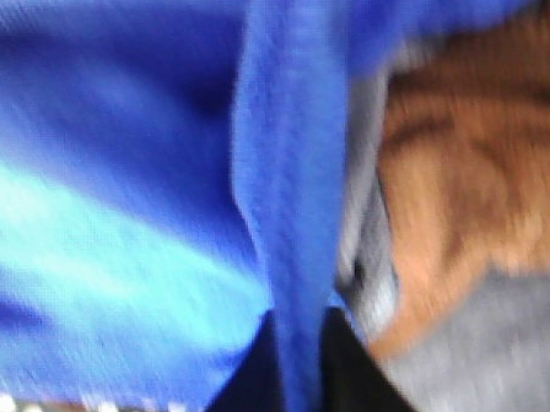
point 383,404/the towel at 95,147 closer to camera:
point 383,404
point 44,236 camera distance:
152 mm
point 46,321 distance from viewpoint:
164 mm
